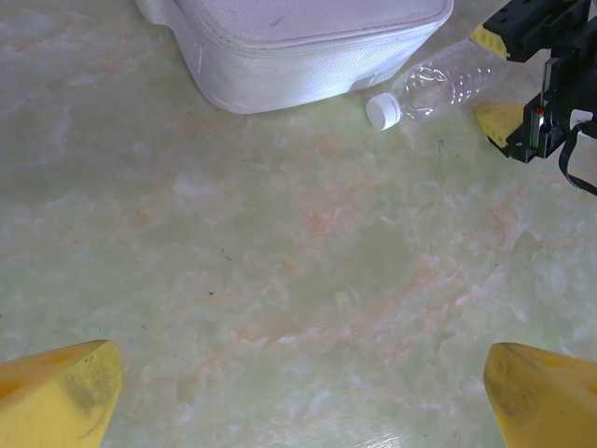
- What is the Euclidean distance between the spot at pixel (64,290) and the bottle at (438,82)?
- Roughly 38 cm in a straight line.
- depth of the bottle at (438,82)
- Somewhere near 37 cm.
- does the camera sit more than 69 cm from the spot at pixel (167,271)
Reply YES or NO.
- NO
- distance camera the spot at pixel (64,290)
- It's about 26 cm away.
